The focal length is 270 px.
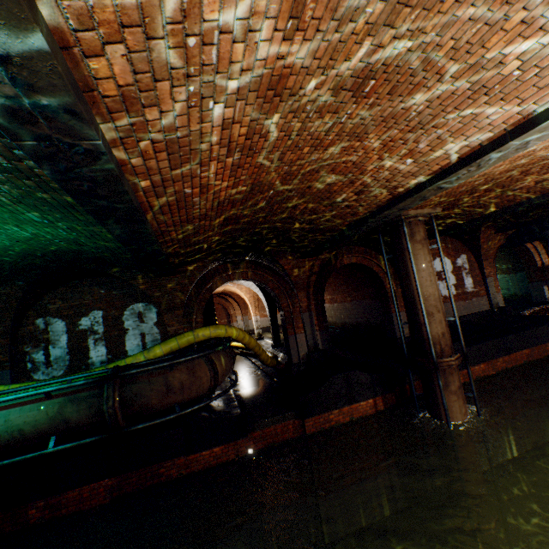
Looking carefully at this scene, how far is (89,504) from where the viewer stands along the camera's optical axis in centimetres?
666

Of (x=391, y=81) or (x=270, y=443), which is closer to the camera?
(x=391, y=81)

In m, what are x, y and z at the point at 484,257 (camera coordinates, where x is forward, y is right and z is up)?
(13.75, 10.51, 0.84)

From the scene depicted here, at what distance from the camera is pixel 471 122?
3.26 meters

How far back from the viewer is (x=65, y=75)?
1540mm

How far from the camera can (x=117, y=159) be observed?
2.58 metres

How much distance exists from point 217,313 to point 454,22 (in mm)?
29888

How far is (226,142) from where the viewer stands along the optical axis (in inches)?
119

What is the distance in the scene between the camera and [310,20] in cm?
192

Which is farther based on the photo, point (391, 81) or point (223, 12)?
point (391, 81)

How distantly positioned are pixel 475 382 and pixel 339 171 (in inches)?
408

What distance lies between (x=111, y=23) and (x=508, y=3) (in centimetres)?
274

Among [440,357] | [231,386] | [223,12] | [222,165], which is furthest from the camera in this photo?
[440,357]

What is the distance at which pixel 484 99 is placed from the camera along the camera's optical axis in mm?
2922

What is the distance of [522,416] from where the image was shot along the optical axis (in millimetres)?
10578

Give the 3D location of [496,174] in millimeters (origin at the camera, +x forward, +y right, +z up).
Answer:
(5988, 4837, 2180)

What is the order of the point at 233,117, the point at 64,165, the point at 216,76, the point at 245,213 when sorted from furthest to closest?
the point at 245,213, the point at 233,117, the point at 64,165, the point at 216,76

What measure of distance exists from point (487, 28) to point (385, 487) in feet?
36.2

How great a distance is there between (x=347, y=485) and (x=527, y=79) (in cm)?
1013

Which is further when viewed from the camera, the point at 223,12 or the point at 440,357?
the point at 440,357

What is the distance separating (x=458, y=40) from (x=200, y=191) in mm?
3199

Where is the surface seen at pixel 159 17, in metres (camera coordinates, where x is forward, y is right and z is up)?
(1.57, -0.65, 1.47)

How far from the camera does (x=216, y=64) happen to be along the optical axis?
2014 mm
